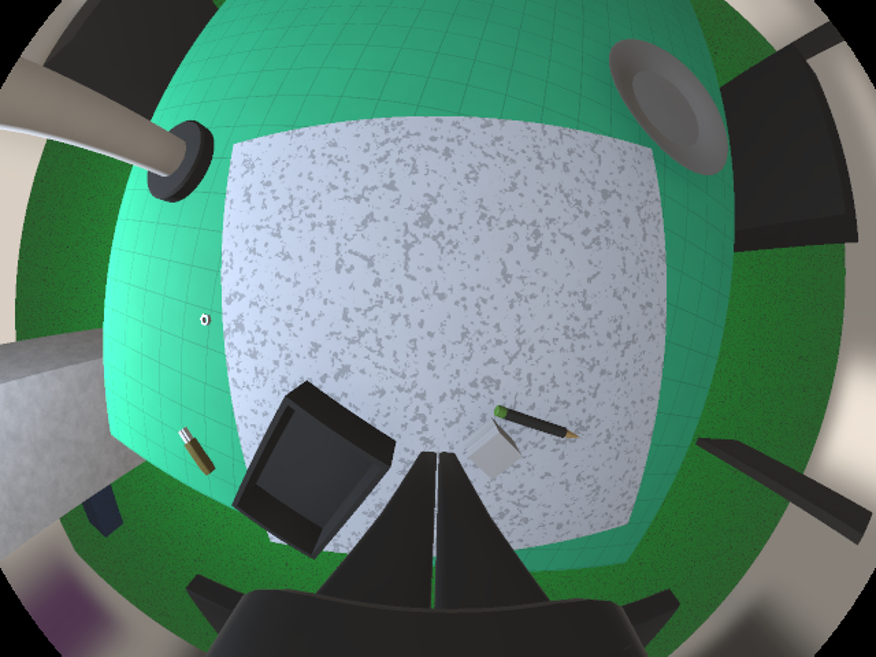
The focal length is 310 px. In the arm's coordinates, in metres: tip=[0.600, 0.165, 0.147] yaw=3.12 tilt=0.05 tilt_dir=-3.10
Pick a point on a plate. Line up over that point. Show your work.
Plate: at (670, 104)
Where the gripper would land: (432, 379)
Gap right in the picture ≈ 0.269 m
Gap up in the picture ≈ 0.313 m
Picture right, in the arm's axes = (cos(yaw), sin(yaw)) = (cos(3.12), sin(3.12)) = (-1.000, 0.022)
Picture up, in the arm's axes = (-sin(yaw), cos(yaw)) = (-0.022, -1.000)
Move = gap right * picture right + gap up * picture up = 0.269 * (-1.000, 0.022) + 0.313 * (-0.022, -1.000) = (-0.276, -0.307) m
Goal = tip + move = (0.600, 0.165) + (-0.276, -0.307) = (0.324, -0.142) m
Length of the move = sqrt((-0.276)^2 + (-0.307)^2) = 0.413 m
Lined up before moving (within 0.02 m)? 0.413 >= 0.02, so no
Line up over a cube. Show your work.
Cube: at (492, 449)
Where the gripper would land: (432, 379)
Gap right in the picture ≈ 0.046 m
Gap up in the picture ≈ -0.047 m
Picture right, in the arm's axes = (cos(yaw), sin(yaw)) = (cos(3.12), sin(3.12)) = (-1.000, 0.022)
Picture up, in the arm's axes = (-sin(yaw), cos(yaw)) = (-0.022, -1.000)
Move = gap right * picture right + gap up * picture up = 0.046 * (-1.000, 0.022) + (-0.047) * (-0.022, -1.000) = (-0.045, 0.048) m
Goal = tip + move = (0.600, 0.165) + (-0.045, 0.048) = (0.555, 0.213) m
Length of the move = sqrt((-0.045)^2 + 0.048^2) = 0.066 m
Lined up before moving (within 0.02 m)? 0.066 >= 0.02, so no
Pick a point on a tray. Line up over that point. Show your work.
Tray: at (312, 470)
Where the gripper would land: (432, 379)
Gap right in the picture ≈ -0.109 m
Gap up in the picture ≈ -0.092 m
Picture right, in the arm's axes = (cos(yaw), sin(yaw)) = (cos(3.12), sin(3.12)) = (-1.000, 0.022)
Picture up, in the arm's axes = (-sin(yaw), cos(yaw)) = (-0.022, -1.000)
Move = gap right * picture right + gap up * picture up = -0.109 * (-1.000, 0.022) + (-0.092) * (-0.022, -1.000) = (0.111, 0.090) m
Goal = tip + move = (0.600, 0.165) + (0.111, 0.090) = (0.711, 0.255) m
Length of the move = sqrt(0.111^2 + 0.090^2) = 0.143 m
Lined up before moving (within 0.02 m)? 0.143 >= 0.02, so no
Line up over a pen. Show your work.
Pen: at (533, 422)
Where the gripper would land: (432, 379)
Gap right in the picture ≈ 0.086 m
Gap up in the picture ≈ -0.034 m
Picture right, in the arm's axes = (cos(yaw), sin(yaw)) = (cos(3.12), sin(3.12)) = (-1.000, 0.022)
Picture up, in the arm's axes = (-sin(yaw), cos(yaw)) = (-0.022, -1.000)
Move = gap right * picture right + gap up * picture up = 0.086 * (-1.000, 0.022) + (-0.034) * (-0.022, -1.000) = (-0.085, 0.036) m
Goal = tip + move = (0.600, 0.165) + (-0.085, 0.036) = (0.515, 0.201) m
Length of the move = sqrt((-0.085)^2 + 0.036^2) = 0.092 m
Lined up before moving (within 0.02 m)? 0.092 >= 0.02, so no
